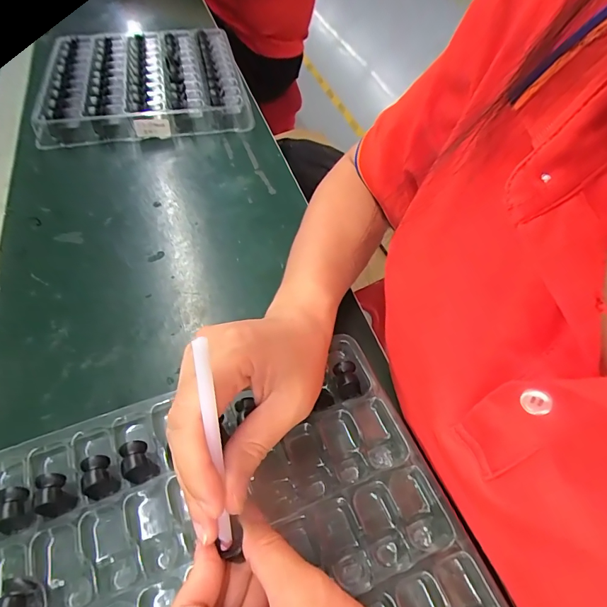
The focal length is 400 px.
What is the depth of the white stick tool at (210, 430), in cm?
17.7
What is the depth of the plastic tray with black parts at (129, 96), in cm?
57.4
